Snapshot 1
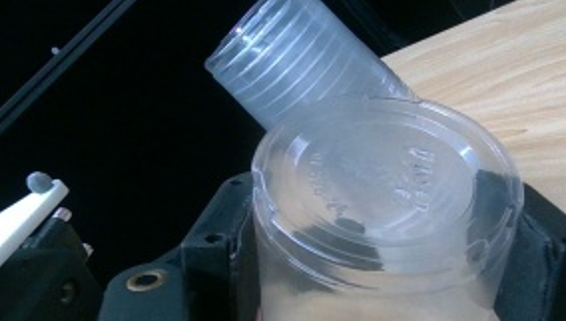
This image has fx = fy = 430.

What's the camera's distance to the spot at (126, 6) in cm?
99.3 centimeters
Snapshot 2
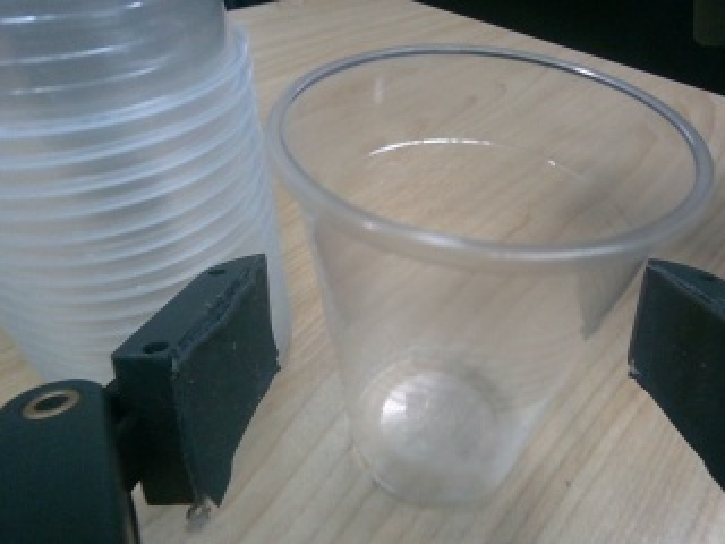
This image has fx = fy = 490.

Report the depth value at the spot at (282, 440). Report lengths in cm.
14.0 centimeters
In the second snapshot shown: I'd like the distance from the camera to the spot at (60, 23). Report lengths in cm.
7.8 centimeters
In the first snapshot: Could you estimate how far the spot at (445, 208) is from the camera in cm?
8.1 centimeters
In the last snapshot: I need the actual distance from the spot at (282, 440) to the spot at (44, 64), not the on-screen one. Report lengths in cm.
10.3 centimeters
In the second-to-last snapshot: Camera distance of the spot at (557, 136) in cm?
26.0 centimeters
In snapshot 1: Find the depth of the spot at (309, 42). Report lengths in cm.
15.9 centimeters
